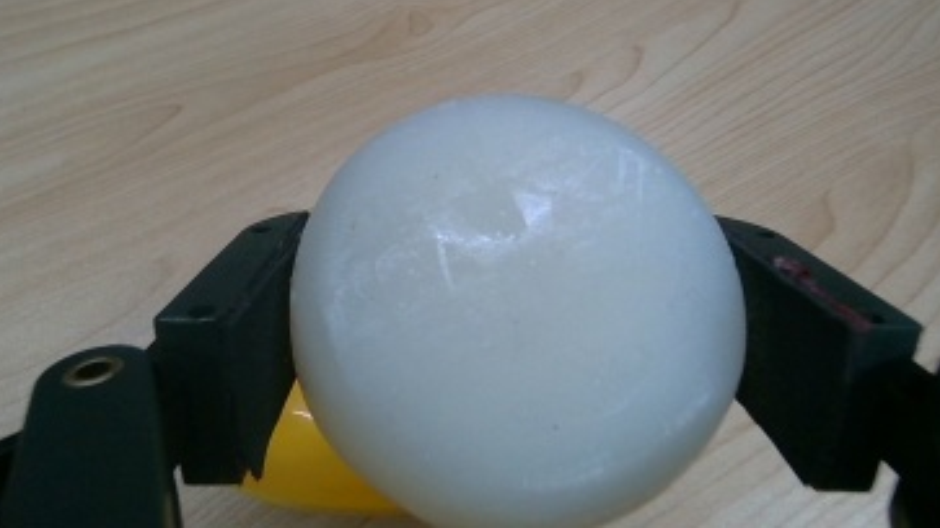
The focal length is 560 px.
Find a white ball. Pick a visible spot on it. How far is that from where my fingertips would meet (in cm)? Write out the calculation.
Where the fingertips would meet: at (496, 255), depth ≈ 11.4 cm
White ball: at (519, 314), depth ≈ 7.2 cm
Ahead = object depth − fingertip depth = 7.2 − 11.4 = -4.2 cm
Right of the fingertips ≈ -0.1 cm
Down from the fingertips ≈ 0.5 cm
Straight-line distance = √(ahead² + right² + down²) = √((-4.2)² + (-0.1)² + 0.5²) = 4.2 cm
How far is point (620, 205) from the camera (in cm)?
7.7
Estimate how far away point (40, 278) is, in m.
0.18
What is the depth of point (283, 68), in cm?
23.0
